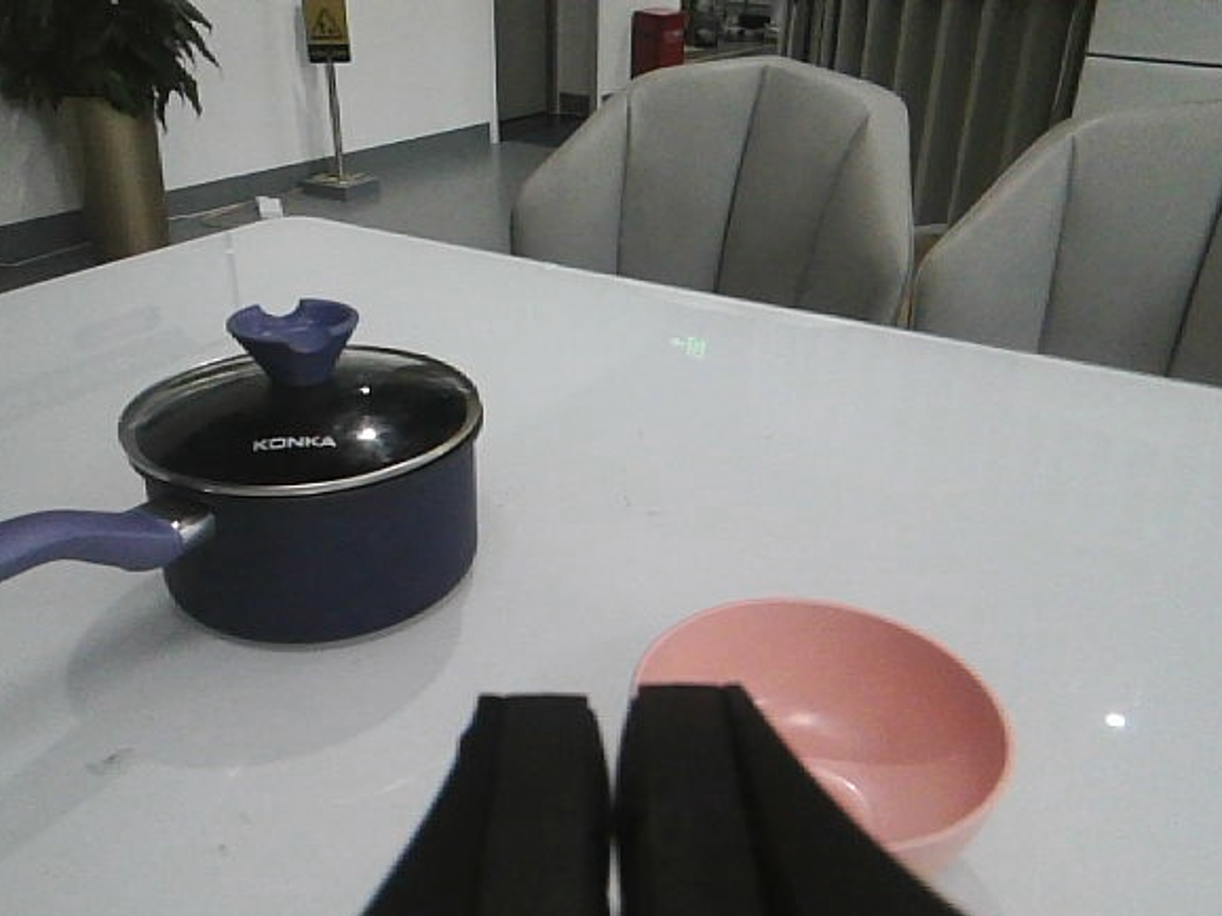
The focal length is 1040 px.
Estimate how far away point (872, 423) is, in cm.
73.5
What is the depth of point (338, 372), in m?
0.54
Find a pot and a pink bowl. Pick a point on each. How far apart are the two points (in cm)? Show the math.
Pot: at (319, 528), depth ≈ 46.2 cm
Pink bowl: at (847, 729), depth ≈ 42.9 cm
Offset across the image ≈ 24.0 cm
Depth offset = 46.2 - 42.9 = 3.3 cm
Straight-line distance = √(offset across the image² + depth offset²) = √(24.0² + 3.3²) = 24.2 cm
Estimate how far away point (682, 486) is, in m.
0.65
